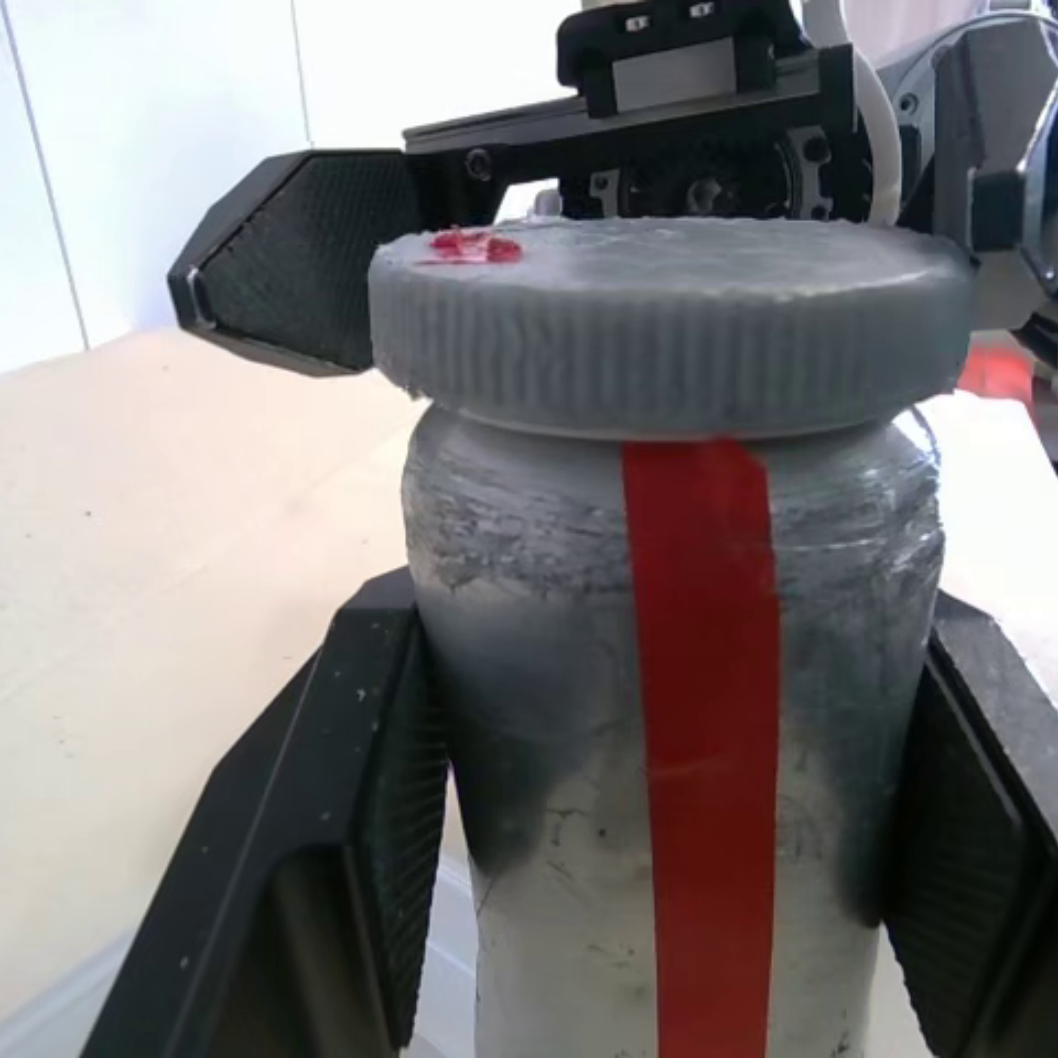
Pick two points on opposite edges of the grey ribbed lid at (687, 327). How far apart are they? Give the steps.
True span: about 4.5 cm
Endpoints: (373, 327), (970, 327)
Span in pixels = 970 - 373 = 597 px
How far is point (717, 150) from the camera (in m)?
0.129
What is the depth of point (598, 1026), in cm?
7.7
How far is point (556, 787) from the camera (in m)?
0.069
